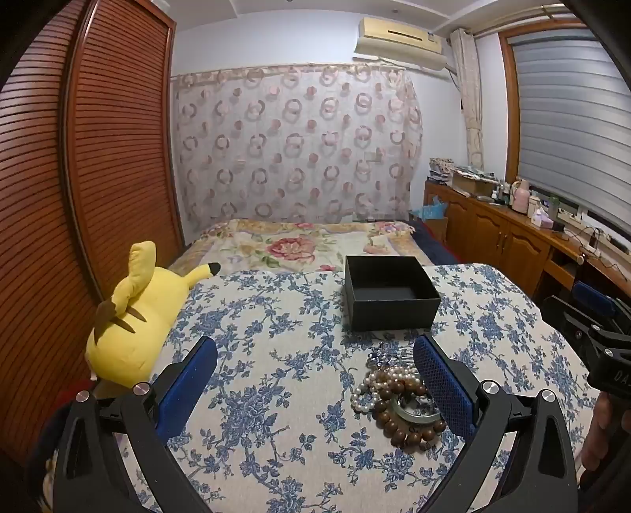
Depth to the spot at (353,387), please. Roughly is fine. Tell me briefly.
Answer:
Depth: 26 cm.
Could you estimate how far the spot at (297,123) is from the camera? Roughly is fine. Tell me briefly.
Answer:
The depth is 186 cm.
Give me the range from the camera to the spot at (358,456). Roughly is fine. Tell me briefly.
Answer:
Estimated at 18 cm.
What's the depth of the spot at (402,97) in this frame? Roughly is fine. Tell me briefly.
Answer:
It's about 175 cm away.
